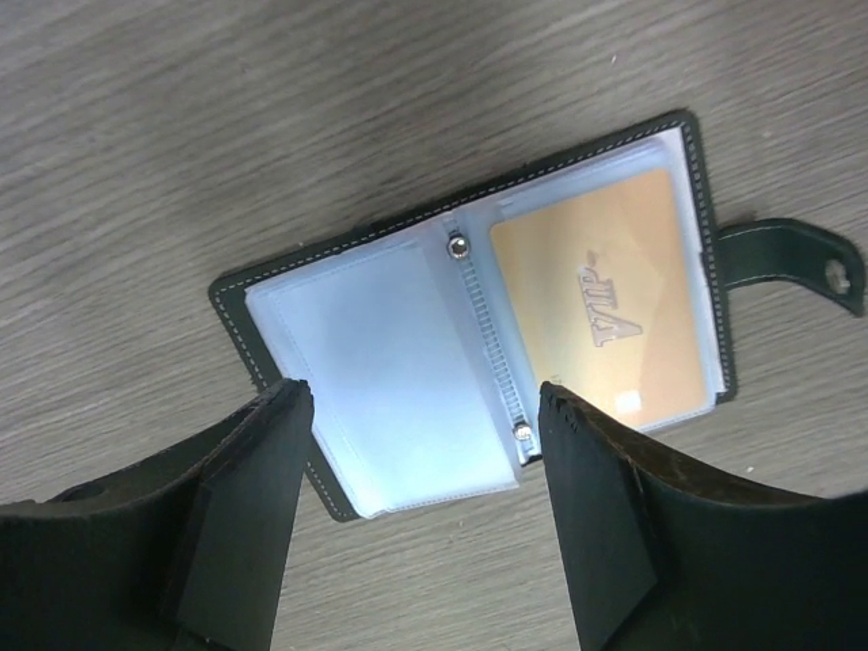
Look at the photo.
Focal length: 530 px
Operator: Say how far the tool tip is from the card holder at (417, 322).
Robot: 1.1 inches
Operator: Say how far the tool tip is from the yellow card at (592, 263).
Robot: 2.6 inches
